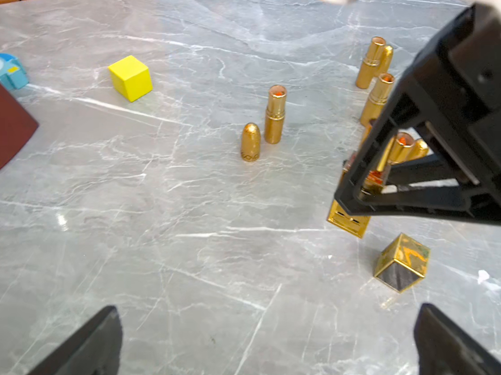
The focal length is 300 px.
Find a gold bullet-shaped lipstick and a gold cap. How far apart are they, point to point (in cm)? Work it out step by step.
Gold bullet-shaped lipstick: pixel (275, 114), depth ≈ 28.3 cm
Gold cap: pixel (251, 136), depth ≈ 27.5 cm
Gap in the image plane ≈ 3.0 cm
Depth gap = 28.3 - 27.5 = 0.8 cm
Distance = √(gap in the image plane² + depth gap²) = √(3.0² + 0.8²) = 3.1 cm
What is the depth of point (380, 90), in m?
0.306
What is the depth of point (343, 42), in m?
0.445
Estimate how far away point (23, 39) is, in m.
0.375
